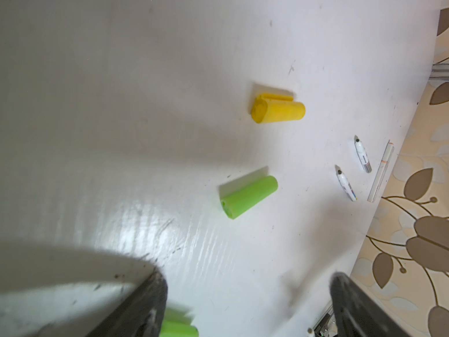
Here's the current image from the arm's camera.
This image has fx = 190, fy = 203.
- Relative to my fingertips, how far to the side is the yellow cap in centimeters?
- right 1.5 centimetres
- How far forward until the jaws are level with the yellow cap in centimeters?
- around 4.5 centimetres
